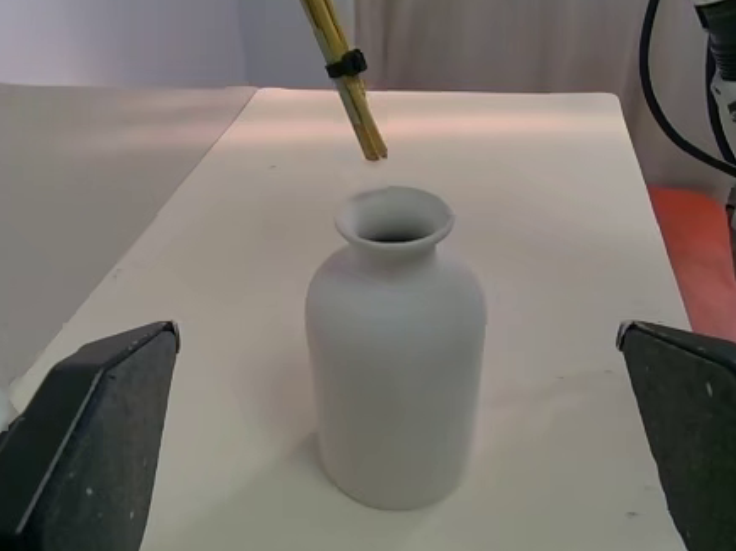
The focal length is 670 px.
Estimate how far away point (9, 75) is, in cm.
90.1
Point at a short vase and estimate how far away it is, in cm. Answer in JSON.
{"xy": [395, 349], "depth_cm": 25.6}
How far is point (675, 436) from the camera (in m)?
0.09
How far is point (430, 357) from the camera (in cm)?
26.3
